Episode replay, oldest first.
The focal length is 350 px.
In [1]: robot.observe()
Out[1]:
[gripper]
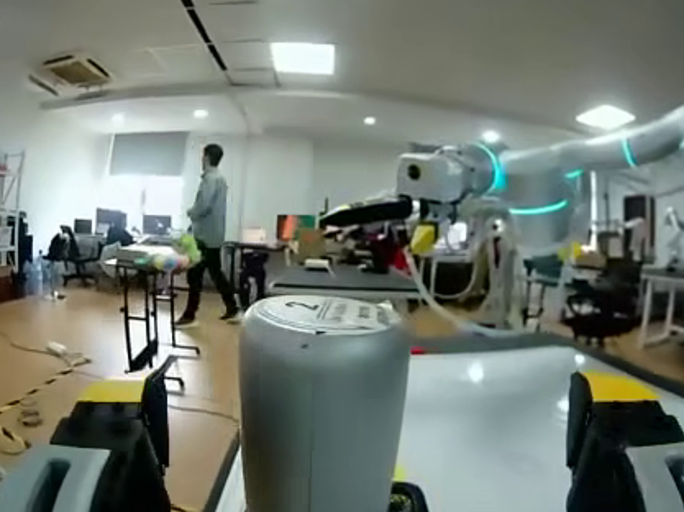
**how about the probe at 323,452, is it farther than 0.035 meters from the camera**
Yes

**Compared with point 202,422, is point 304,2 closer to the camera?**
No

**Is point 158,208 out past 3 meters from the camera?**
Yes

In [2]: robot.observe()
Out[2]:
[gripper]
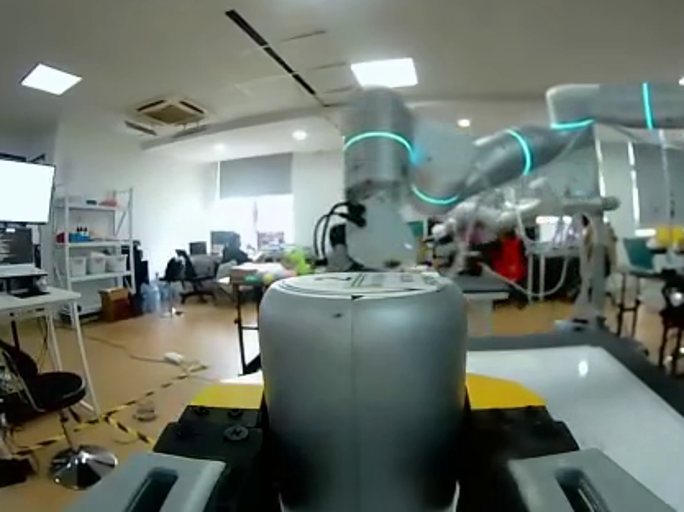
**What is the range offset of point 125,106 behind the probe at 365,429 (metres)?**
About 3.15 meters

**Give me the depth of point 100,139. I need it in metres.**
About 3.80 meters

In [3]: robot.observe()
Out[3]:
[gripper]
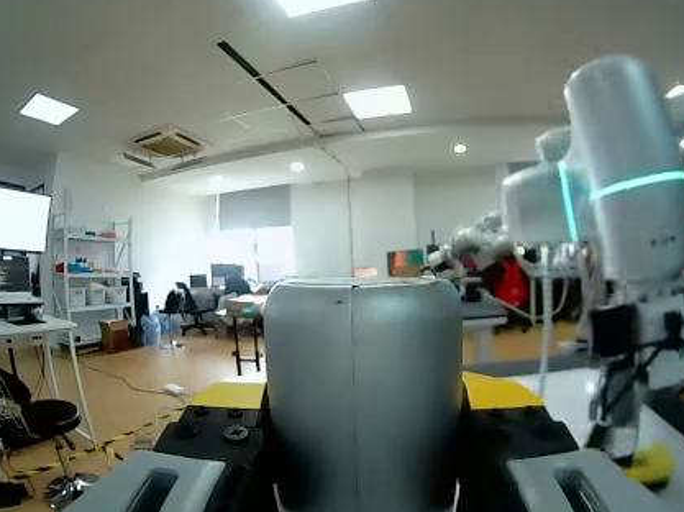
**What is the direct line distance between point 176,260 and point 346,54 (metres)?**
About 4.32 meters

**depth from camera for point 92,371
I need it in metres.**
About 2.70 meters

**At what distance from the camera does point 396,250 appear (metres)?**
About 4.87 meters

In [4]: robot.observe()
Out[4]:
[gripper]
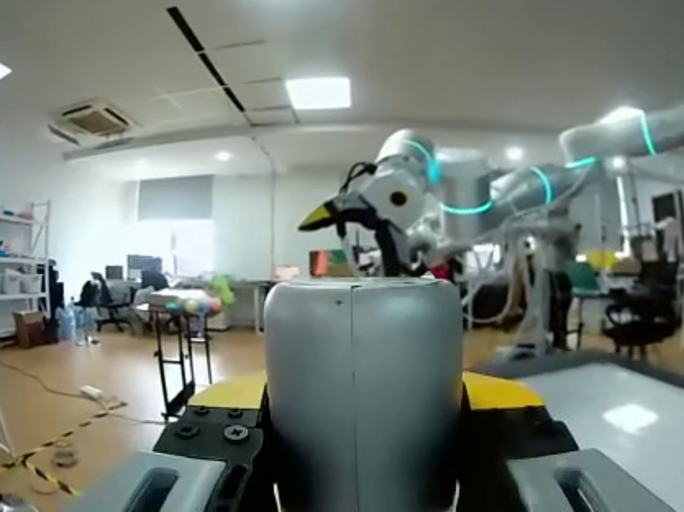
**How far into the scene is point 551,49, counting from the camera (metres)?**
About 2.07 meters

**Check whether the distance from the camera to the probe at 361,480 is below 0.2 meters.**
Yes

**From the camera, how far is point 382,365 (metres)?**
About 0.07 meters

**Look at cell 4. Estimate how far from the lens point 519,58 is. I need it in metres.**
About 2.29 meters

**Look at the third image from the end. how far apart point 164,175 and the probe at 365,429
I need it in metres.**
About 5.90 meters

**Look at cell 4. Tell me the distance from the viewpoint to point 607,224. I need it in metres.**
About 3.82 meters

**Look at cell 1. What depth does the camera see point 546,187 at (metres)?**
About 0.47 meters

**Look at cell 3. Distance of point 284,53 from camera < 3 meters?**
Yes

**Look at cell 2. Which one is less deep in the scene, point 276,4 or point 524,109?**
Point 276,4

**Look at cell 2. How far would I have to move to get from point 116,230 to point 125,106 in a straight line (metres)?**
About 1.85 meters

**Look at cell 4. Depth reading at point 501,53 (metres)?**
About 2.26 meters

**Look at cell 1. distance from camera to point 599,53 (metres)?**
About 1.99 meters

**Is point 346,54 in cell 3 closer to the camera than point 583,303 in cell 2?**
No

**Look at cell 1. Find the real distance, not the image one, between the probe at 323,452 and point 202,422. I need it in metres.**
About 1.87 meters

